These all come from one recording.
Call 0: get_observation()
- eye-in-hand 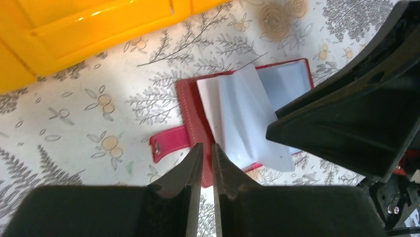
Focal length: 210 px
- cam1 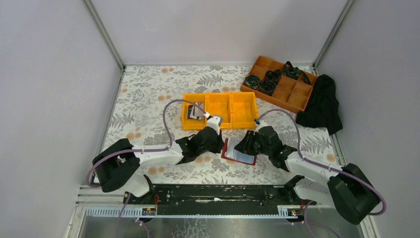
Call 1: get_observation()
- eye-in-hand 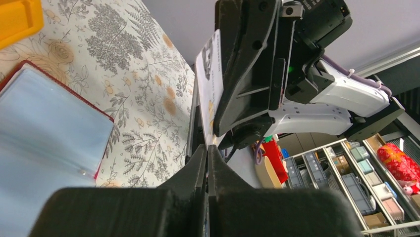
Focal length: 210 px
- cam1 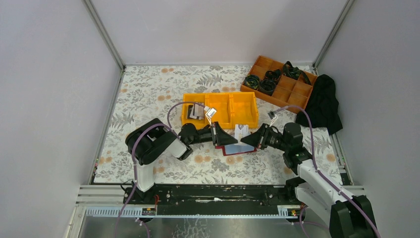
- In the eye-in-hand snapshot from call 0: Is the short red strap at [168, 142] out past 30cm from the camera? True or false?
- false
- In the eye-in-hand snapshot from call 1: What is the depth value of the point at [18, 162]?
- 15.7cm
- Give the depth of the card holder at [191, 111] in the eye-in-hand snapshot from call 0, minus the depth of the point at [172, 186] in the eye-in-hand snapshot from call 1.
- 12.2cm
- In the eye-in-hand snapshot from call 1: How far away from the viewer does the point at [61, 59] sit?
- 23.7cm
